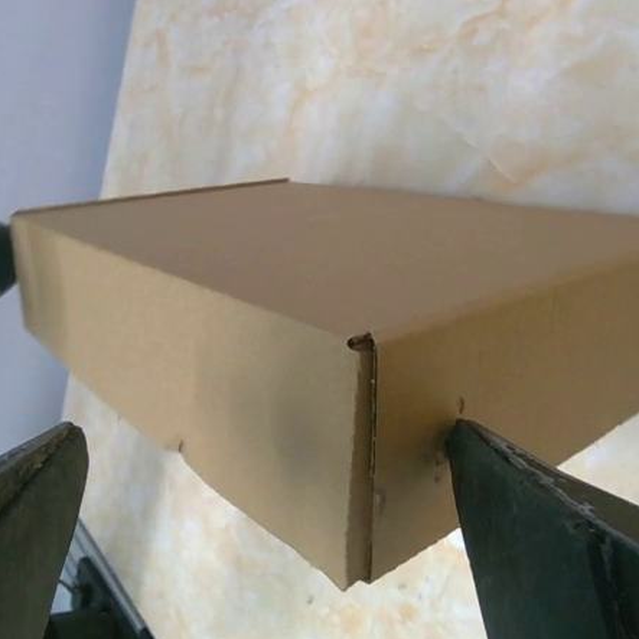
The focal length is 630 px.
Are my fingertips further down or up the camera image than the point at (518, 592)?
up
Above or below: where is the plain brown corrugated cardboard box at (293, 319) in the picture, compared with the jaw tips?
above
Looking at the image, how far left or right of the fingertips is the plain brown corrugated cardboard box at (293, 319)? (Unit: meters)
0.006 right
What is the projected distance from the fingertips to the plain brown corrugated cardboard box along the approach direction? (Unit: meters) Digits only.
0.014
